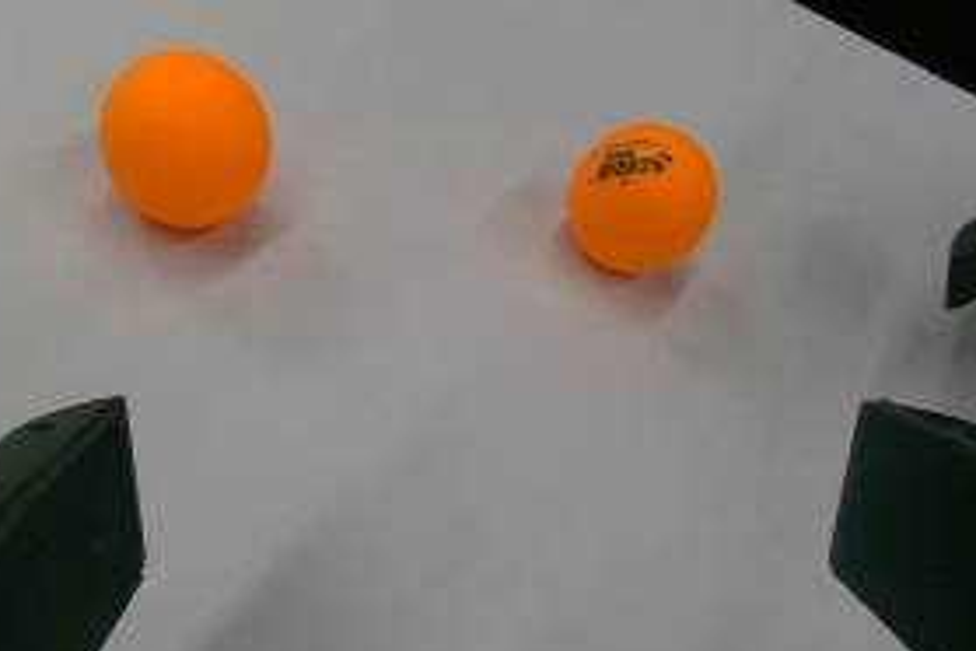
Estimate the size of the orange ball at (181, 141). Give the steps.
Real size ≈ 3.9 cm
Edges: (125, 198), (243, 79)
Size in pixels = √((243 − 125)² + (198 − 79)²) = 168 px
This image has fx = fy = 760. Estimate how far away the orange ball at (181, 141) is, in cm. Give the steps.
Distance = focal length × real size ÷ size in pixels = 760 × 3.9 ÷ 168 = 17.6 cm
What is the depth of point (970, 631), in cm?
7.9
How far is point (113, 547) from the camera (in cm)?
8.7
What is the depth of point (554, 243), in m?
0.22
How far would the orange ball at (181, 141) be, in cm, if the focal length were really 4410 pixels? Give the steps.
Distance = focal length × real size ÷ size in pixels = 4410 × 3.9 ÷ 168 = 102.4 cm
